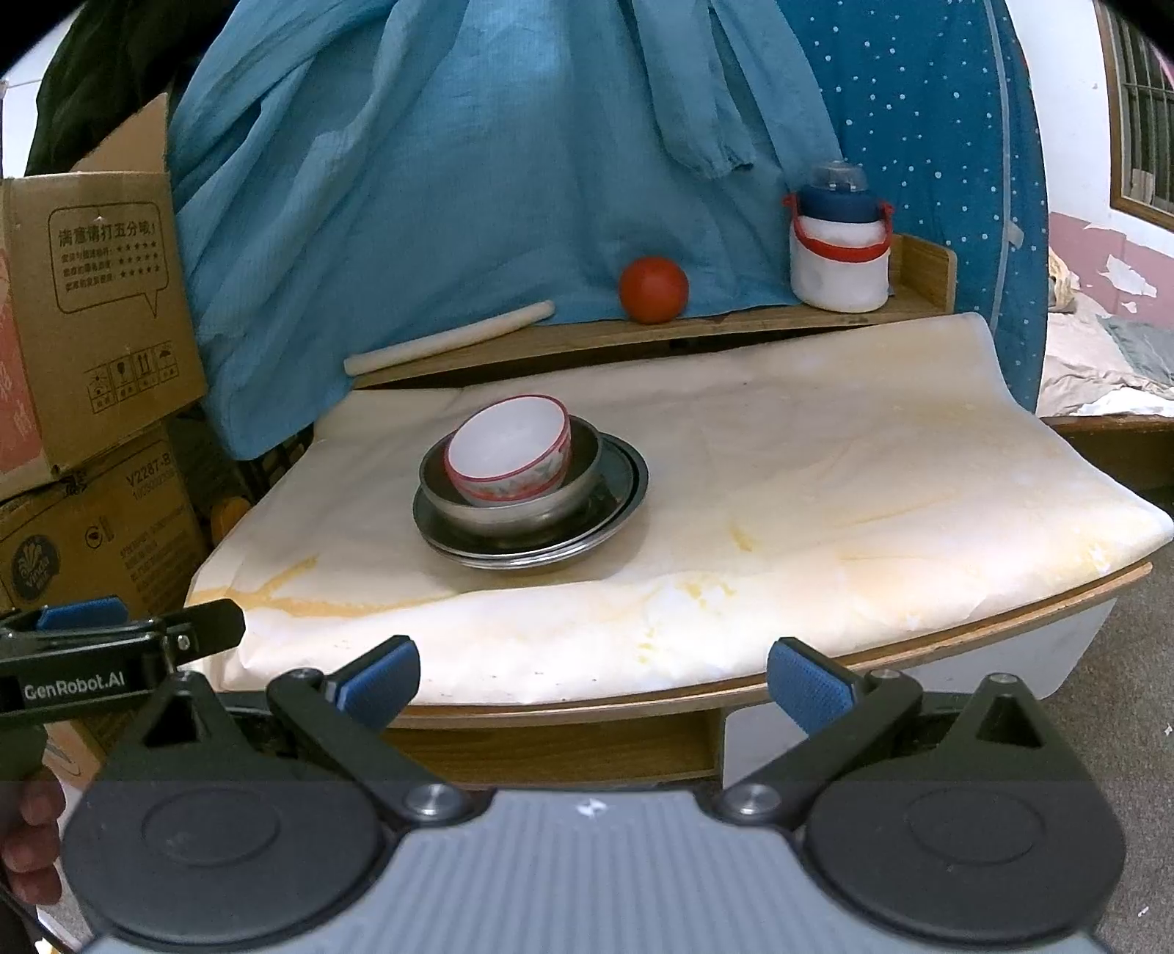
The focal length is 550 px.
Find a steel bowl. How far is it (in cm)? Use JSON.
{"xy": [513, 512], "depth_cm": 33.1}
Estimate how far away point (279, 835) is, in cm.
4.3
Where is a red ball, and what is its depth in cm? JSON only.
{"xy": [652, 289], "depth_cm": 51.8}
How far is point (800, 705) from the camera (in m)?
0.105
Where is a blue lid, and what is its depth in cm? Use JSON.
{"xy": [839, 205], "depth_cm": 45.4}
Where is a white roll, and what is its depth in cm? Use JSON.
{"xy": [447, 338], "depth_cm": 54.8}
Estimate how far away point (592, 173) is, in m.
0.500
